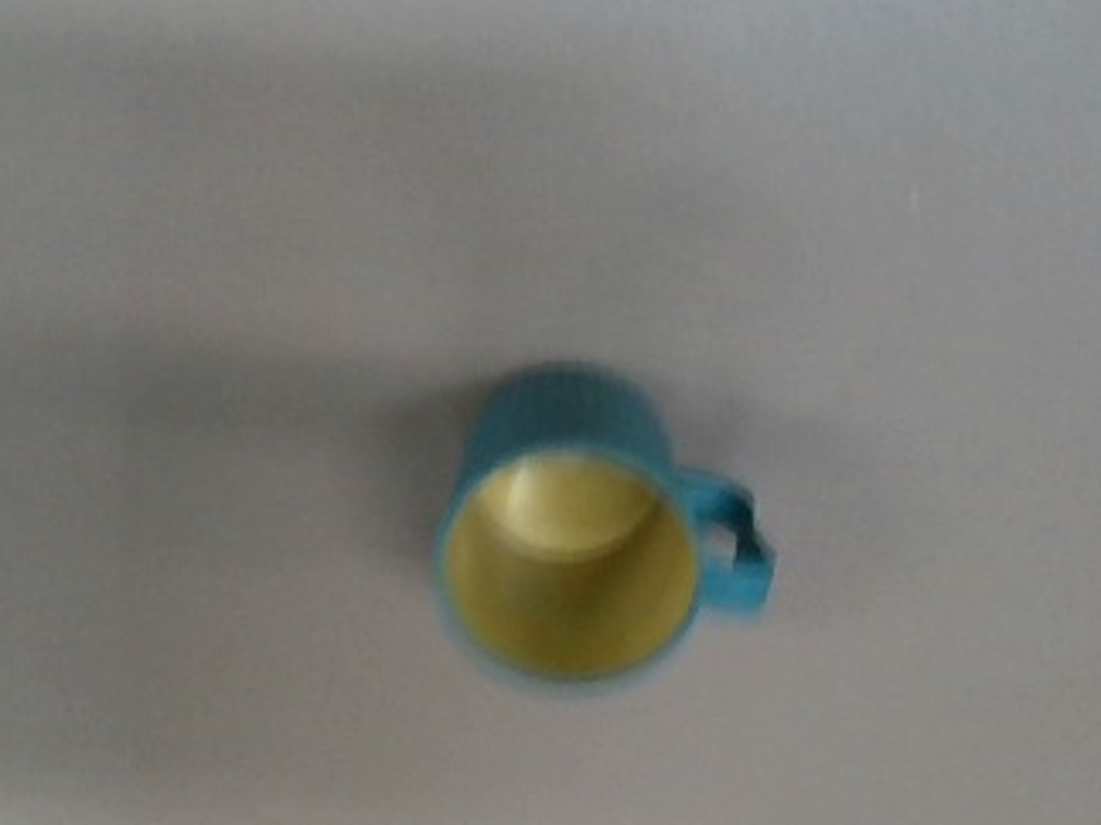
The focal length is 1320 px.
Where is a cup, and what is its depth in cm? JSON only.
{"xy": [584, 550], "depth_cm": 48.8}
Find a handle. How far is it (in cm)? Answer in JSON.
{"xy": [737, 574], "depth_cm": 42.7}
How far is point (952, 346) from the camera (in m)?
0.46
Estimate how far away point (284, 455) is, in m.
0.49
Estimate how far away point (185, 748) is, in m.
0.53
